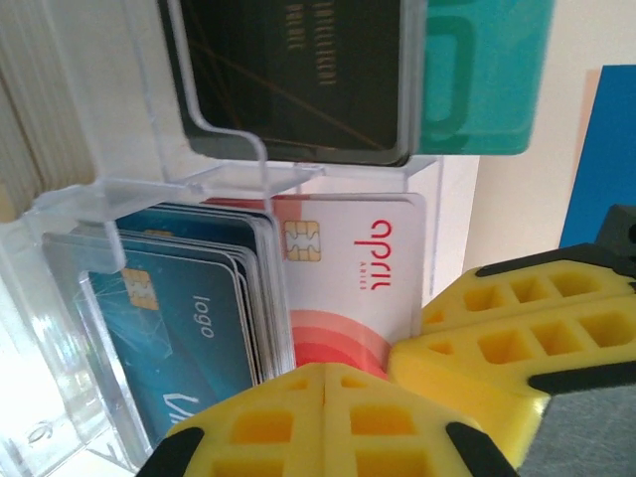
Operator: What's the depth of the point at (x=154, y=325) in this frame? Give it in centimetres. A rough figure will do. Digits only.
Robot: 10
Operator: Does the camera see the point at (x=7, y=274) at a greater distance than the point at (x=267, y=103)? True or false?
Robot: true
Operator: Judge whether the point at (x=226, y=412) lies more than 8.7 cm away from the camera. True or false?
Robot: false
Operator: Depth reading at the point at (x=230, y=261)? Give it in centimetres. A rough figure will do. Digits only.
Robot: 8
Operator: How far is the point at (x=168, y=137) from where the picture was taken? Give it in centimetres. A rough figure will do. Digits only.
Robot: 10
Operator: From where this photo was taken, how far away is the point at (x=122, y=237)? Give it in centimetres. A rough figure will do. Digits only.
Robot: 9
